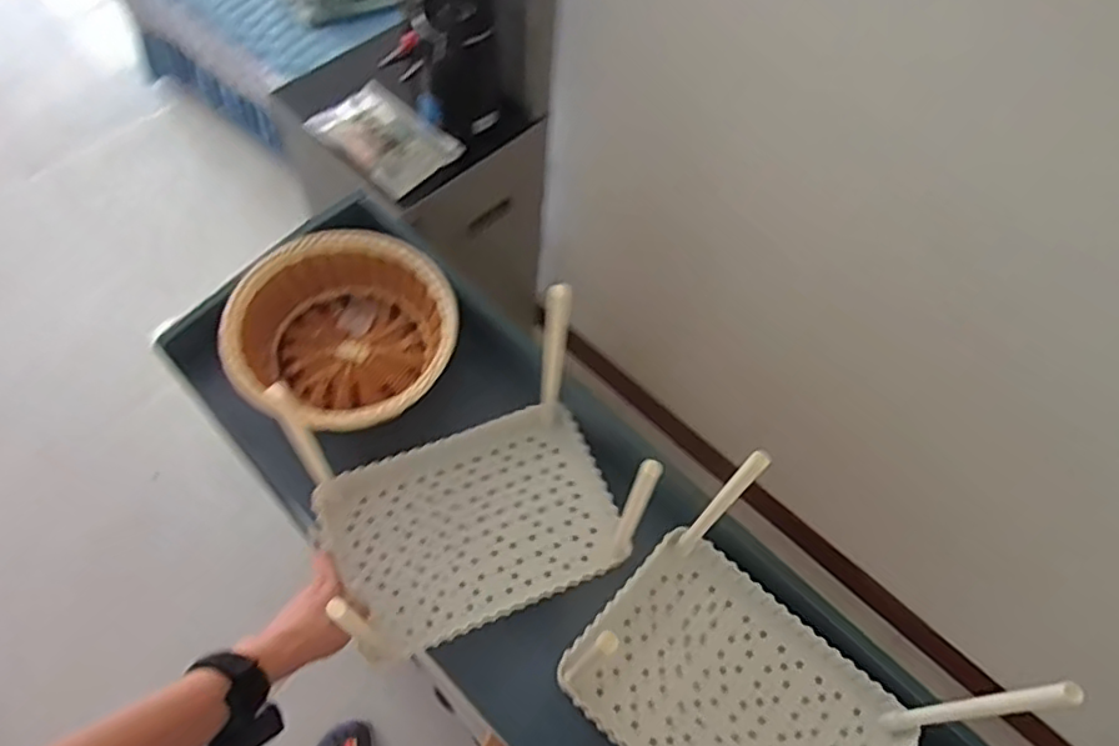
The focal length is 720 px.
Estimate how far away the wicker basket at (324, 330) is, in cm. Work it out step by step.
Endpoints: (218, 330), (458, 330)
Real size ~ 26.8 cm
Apparent size = 458 - 218 = 240 px
Depth = focal length * real size / apparent size = 720 * 26.8 / 240 = 80.4 cm
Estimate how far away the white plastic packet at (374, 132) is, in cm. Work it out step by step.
Endpoints: (302, 126), (465, 149)
Real size ~ 25.0 cm
Apparent size = sqrt((465 - 302)**2 + (149 - 126)**2) = 165 px
Depth = focal length * real size / apparent size = 720 * 25.0 / 165 = 109.1 cm
